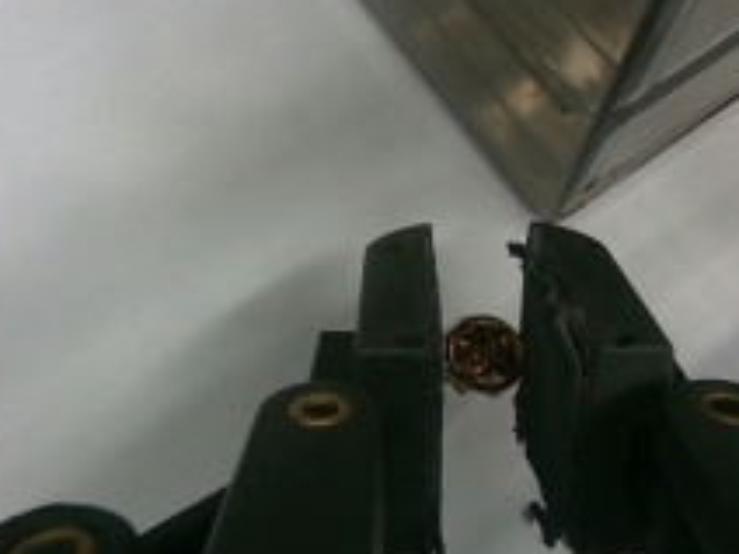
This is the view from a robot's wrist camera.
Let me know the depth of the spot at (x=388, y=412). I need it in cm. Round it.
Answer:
8 centimetres.
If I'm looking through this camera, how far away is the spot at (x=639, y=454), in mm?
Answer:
76 millimetres.
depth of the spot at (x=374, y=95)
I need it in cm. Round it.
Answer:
15 centimetres.
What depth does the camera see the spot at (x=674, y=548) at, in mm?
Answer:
69 millimetres.
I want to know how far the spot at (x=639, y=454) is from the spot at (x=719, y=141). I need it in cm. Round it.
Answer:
9 centimetres.
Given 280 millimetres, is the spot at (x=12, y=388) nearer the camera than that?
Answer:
Yes.
